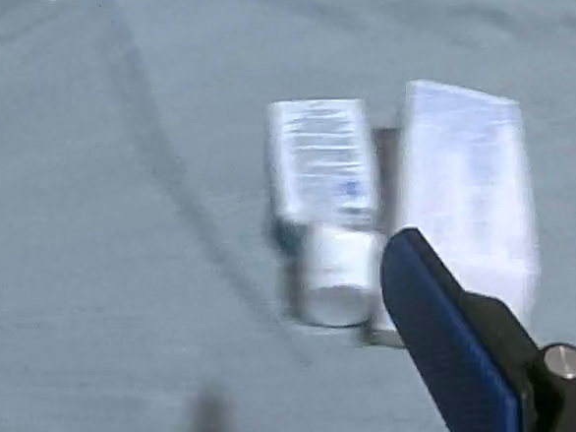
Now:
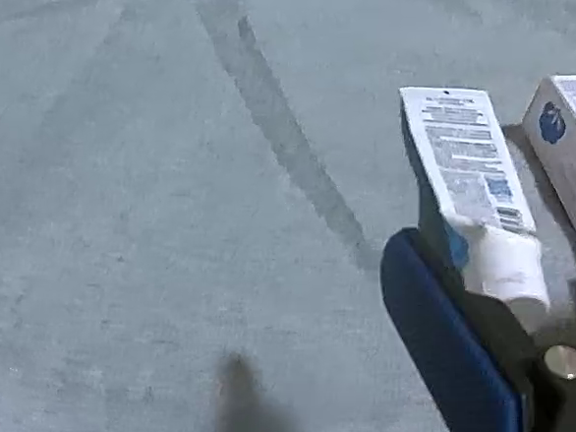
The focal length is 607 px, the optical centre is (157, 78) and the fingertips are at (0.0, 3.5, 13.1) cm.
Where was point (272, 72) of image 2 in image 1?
[155, 97]
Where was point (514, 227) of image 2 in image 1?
[354, 224]
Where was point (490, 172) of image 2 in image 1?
[345, 175]
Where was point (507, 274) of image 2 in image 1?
[328, 266]
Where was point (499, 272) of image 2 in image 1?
[321, 265]
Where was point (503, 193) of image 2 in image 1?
[353, 193]
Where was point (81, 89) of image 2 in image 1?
out of view
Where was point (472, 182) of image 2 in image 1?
[322, 185]
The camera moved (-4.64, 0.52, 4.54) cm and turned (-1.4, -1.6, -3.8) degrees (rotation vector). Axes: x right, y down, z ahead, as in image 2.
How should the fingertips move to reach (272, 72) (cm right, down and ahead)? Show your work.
Match in image 1: (155, 97)
Lens distortion: small
With the camera's turn undone = (155, 97) rotated by (1.4, 1.6, 3.8) degrees = (171, 83)
Shift in x = 171 - 272 = -101 px
Pixels from centre = 171 - 157 = 14 px
Depth = (focal length * move right - pixels from centre * move ahead) / shift = (607 * (-4.64) - 14 * 4.54) / (-101) = (-2816.48 - 63.56) / (-101) = -2880.04 / (-101) = 28.5 cm
Right of the camera = (x - centre x) * depth / focal length = (272 - 157) * 28.5 / 607 = 5.4 cm
Down from the camera = (y - centre y) * depth / focal length = (72 - 78) * 28.5 / 607 = -0.3 cm
From the fingertips = (right, down, depth) - fingertips = (5.4, -0.3, 28.5) - (0.0, 3.5, 13.1) = (5.4, -3.8, 15.4) cm
Is that point where the fingertips would close? no
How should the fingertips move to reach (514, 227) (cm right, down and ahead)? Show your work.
Match in image 1: (354, 224)
Lens distortion: too large to triangulate
Depth ≈ 19.3 cm
Right of the camera ≈ 13.3 cm
Down from the camera ≈ 5.6 cm
From the fingertips = (right, down, depth) - fingertips = (13.3, 5.6, 19.3) - (0.0, 3.5, 13.1) = (13.3, 2.1, 6.2) cm
Is that point where the fingertips would close? no
